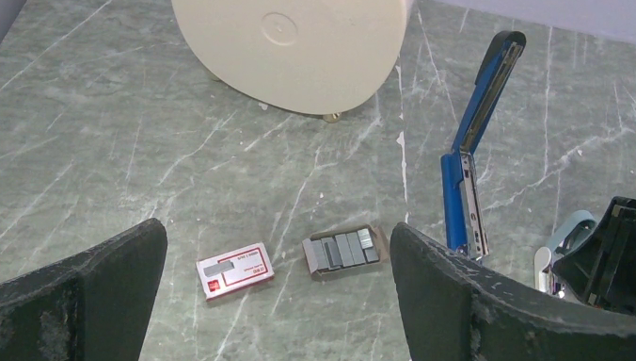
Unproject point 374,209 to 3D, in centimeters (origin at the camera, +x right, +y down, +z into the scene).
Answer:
(6.4, 3.3, 46.8)

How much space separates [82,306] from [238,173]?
14.52 inches

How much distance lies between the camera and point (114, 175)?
1.373 feet

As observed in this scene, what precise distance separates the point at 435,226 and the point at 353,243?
0.11 m

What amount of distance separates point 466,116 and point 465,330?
1.431 ft

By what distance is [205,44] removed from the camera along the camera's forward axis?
0.43 meters

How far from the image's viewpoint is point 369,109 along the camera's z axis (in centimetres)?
53.4

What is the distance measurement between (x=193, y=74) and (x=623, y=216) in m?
0.46

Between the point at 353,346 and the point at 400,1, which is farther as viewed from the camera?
the point at 353,346

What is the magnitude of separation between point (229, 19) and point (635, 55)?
0.70m

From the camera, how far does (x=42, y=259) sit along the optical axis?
1.199ft

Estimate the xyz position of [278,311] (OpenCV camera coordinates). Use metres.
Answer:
(-0.040, 0.127, 0.393)

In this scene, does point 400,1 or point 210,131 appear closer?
point 400,1

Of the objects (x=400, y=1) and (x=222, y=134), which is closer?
(x=400, y=1)

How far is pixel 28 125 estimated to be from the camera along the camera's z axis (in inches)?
16.62

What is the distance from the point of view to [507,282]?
9.4 centimetres

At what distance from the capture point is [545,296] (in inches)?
3.35

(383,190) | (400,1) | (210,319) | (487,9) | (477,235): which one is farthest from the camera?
(487,9)

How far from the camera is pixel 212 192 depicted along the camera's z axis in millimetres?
434

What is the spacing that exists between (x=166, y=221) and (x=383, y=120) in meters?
0.29

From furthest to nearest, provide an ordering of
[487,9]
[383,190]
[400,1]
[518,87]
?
[487,9]
[518,87]
[383,190]
[400,1]

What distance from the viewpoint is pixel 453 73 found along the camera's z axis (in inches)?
23.65

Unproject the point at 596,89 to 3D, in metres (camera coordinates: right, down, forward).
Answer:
(0.432, -0.142, 0.653)
